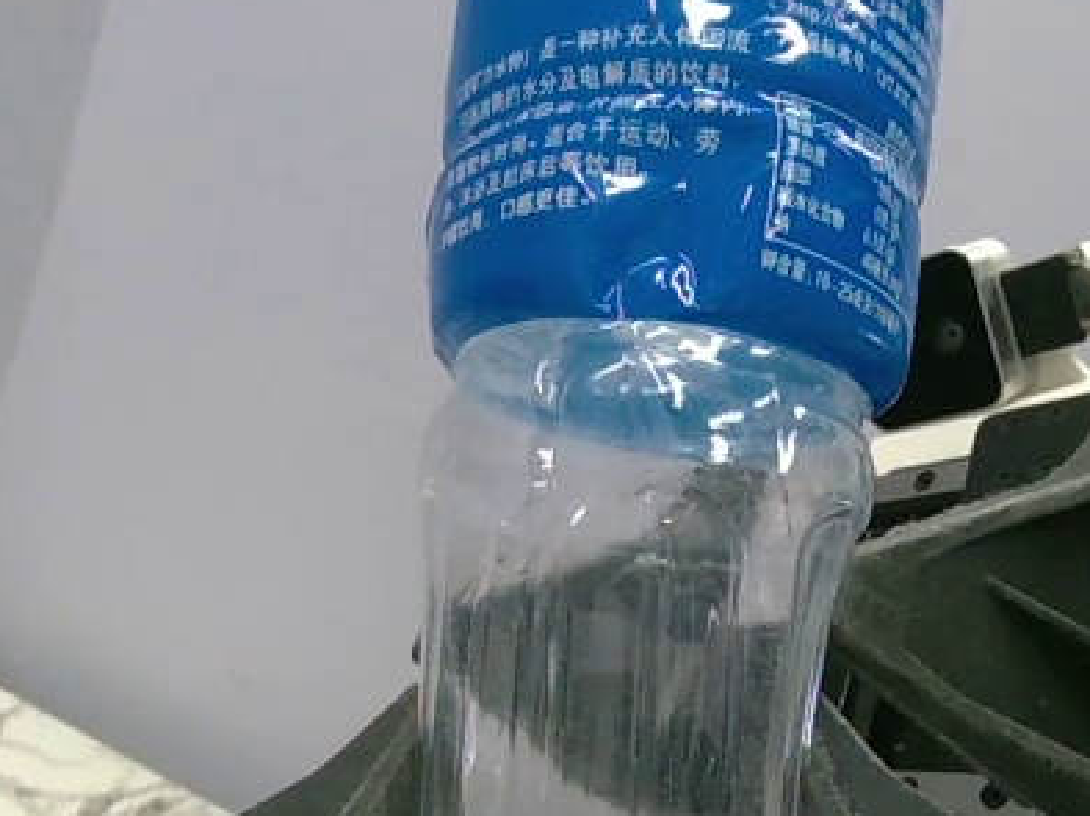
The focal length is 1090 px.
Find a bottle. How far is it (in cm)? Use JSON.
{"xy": [676, 214], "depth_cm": 11.1}
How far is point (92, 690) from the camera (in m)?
0.827
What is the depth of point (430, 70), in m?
0.696
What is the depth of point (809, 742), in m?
0.118
